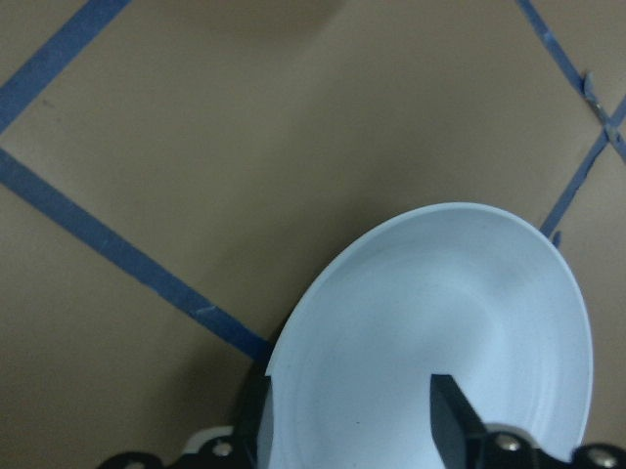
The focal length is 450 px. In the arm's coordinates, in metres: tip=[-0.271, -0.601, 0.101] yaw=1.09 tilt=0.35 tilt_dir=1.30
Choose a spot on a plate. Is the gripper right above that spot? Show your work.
Plate: pixel (455, 288)
Spot straight below the gripper: (310, 360)
Error right in the picture ≈ 0.085 m
Error up in the picture ≈ 0.024 m
Picture right, in the arm's axes = (cos(yaw), sin(yaw)) = (cos(1.09), sin(1.09)) = (0.462, 0.887)
Picture up, in the arm's axes = (-sin(yaw), cos(yaw)) = (-0.887, 0.462)
Move = error right × picture right + error up × picture up = 0.085 × (0.462, 0.887) + 0.024 × (-0.887, 0.462) = (0.018, 0.086) m
New position = tip + move = (-0.271, -0.601) + (0.018, 0.086) = (-0.253, -0.515) m
Distance to move = √(0.018² + 0.086²) = 0.088 m
Lined up (within 0.02 m)? 0.088 ≥ 0.02, so no
